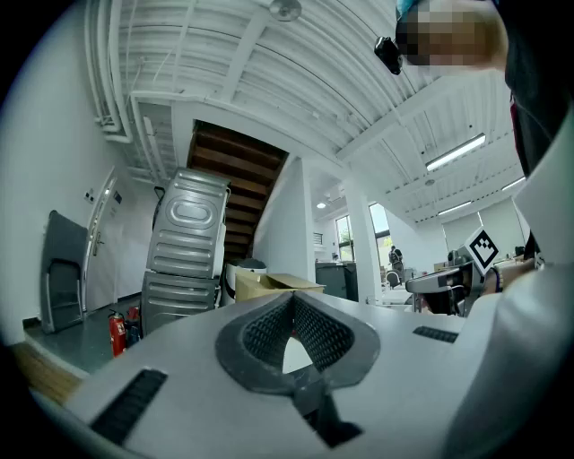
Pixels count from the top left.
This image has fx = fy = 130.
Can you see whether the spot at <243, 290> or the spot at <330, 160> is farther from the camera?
the spot at <330, 160>
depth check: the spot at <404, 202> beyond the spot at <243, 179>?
yes
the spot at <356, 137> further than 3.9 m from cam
no
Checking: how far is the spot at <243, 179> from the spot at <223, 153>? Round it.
0.5 m
